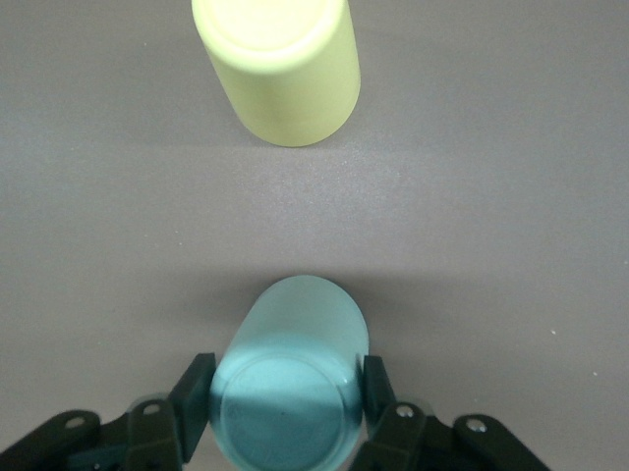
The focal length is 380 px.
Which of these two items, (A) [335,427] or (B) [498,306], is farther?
(B) [498,306]

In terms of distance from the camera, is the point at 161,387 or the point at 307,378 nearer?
the point at 307,378

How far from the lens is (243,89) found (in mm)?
156

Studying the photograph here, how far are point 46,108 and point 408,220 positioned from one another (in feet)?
0.735

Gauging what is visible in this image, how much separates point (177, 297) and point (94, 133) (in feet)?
0.358

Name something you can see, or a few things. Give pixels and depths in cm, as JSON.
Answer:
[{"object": "yellow cup", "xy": [279, 70], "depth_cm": 13.8}]

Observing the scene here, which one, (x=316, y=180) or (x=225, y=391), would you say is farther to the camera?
(x=316, y=180)

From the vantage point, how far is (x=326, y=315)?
163mm

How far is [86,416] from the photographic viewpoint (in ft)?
0.358

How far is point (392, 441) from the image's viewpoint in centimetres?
9.9

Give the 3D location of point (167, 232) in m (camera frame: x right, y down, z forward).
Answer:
(-0.087, -0.003, 0.222)

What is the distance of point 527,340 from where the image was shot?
0.685 ft

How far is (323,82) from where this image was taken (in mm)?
159

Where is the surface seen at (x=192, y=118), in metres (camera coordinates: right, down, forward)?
(-0.073, -0.069, 0.220)

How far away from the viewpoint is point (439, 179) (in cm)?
21.1

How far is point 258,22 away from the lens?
0.133 metres

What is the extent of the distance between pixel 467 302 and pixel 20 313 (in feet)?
0.867

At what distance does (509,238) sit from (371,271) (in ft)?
0.255
